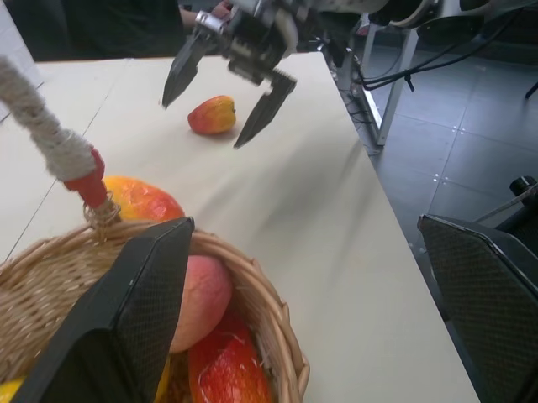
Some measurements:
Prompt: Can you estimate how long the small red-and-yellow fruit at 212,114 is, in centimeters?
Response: 6.9 cm

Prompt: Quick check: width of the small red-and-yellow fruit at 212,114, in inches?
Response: 1.9 in

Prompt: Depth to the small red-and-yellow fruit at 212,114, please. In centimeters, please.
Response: 45.5 cm

